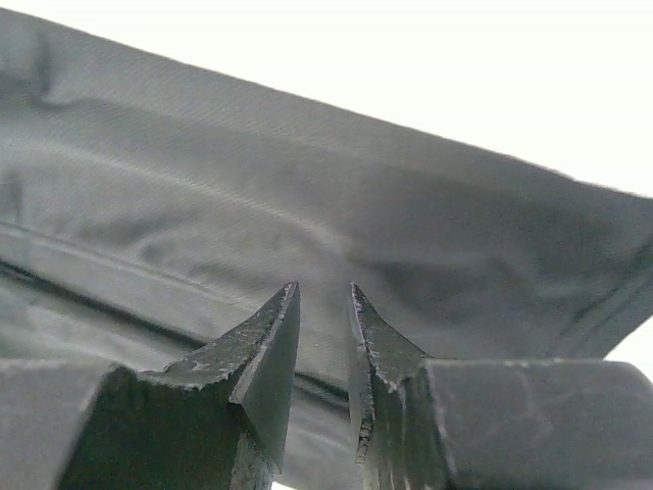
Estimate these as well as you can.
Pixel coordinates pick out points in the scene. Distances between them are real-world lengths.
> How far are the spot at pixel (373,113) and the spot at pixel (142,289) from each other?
approx. 15.1 cm
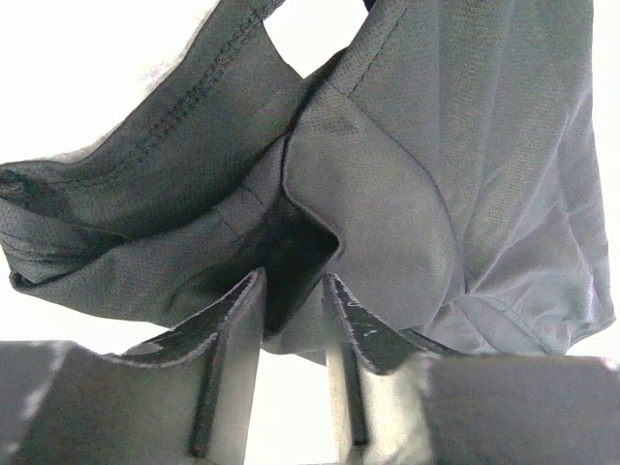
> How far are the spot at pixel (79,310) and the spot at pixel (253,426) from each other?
approx. 20.9 cm
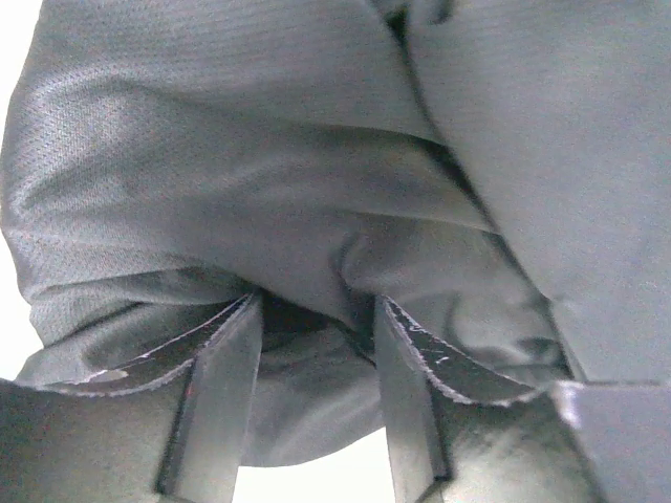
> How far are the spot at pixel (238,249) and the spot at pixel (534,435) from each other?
approx. 9.3 cm
